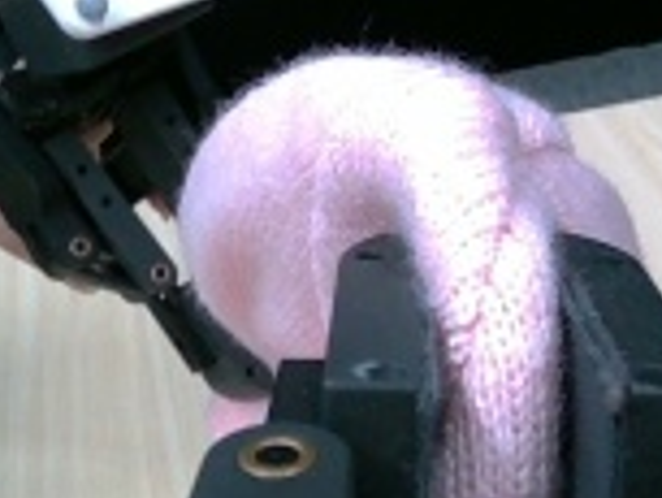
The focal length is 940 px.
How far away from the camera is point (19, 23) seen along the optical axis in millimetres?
216

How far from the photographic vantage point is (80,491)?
0.394 meters

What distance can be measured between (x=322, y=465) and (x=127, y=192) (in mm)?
227

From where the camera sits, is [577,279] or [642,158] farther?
[642,158]

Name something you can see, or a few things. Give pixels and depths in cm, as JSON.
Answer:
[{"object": "hat", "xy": [447, 218], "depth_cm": 9.3}]

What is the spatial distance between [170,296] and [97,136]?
5.0cm

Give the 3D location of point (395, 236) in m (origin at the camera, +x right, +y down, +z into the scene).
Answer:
(0.007, -0.001, 0.105)

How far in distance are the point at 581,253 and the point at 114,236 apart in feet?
0.560

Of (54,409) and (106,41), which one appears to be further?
(54,409)

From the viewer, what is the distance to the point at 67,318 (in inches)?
18.04

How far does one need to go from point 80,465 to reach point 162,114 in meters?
0.198

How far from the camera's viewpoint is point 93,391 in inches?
16.87

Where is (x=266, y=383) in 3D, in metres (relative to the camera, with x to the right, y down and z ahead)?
(-0.017, 0.036, 0.256)

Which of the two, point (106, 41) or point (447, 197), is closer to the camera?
point (447, 197)

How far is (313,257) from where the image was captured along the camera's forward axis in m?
0.123

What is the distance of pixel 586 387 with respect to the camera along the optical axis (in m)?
0.080

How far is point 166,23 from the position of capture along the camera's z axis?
221 mm

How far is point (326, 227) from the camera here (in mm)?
119
